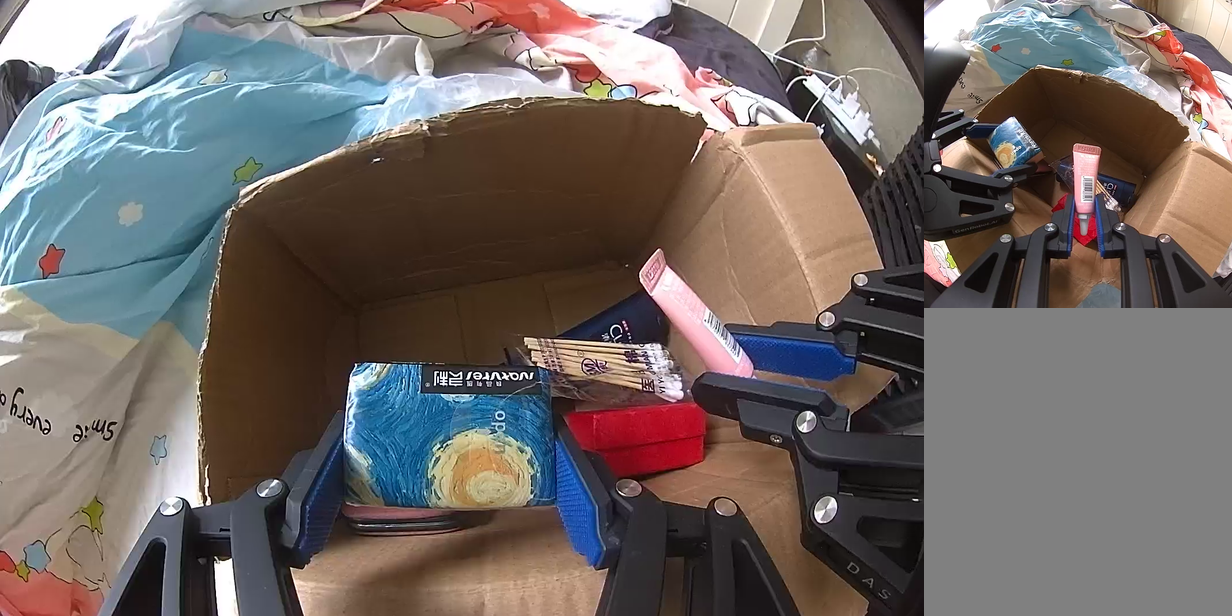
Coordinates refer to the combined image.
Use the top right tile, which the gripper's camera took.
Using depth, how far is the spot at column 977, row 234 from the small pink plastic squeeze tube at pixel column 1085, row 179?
104mm
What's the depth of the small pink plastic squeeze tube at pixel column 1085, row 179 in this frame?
116mm
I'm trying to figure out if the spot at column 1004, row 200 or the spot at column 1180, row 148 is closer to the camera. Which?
the spot at column 1004, row 200
